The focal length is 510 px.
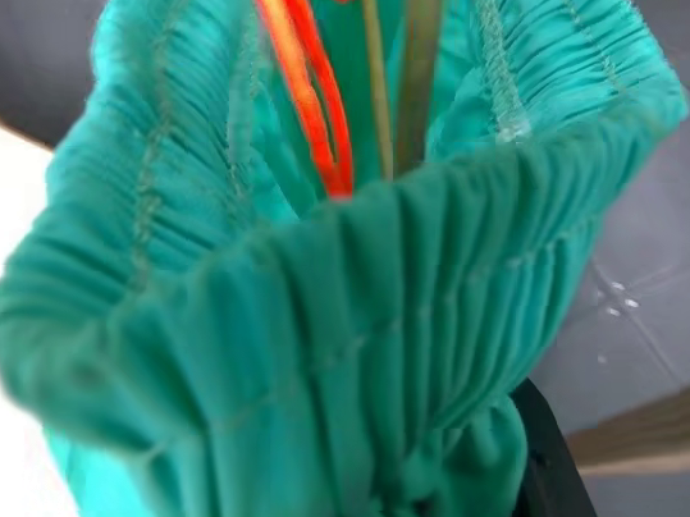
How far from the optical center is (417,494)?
2.52 inches

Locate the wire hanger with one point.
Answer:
[419,55]

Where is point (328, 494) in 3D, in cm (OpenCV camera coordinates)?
(-0.2, 2.8, 6.0)

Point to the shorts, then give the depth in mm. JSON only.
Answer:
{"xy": [325, 296], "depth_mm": 58}

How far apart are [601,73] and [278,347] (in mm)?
78

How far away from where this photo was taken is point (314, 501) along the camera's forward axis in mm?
60

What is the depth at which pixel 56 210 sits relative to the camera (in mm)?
71

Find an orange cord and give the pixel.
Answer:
(300, 67)

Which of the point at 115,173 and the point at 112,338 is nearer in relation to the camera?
the point at 112,338

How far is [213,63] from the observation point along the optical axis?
10.6 cm

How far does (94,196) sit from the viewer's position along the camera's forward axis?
74 millimetres

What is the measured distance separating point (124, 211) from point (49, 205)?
0.010 m

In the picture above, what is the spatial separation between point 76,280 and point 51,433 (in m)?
0.019

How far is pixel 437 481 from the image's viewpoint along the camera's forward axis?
65 millimetres

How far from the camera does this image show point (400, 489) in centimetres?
6.3

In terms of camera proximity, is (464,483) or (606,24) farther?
(606,24)

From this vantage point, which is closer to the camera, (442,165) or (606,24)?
(442,165)

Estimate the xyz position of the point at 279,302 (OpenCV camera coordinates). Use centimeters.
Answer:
(-0.7, 0.5, 5.7)

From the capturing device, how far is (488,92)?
0.349ft
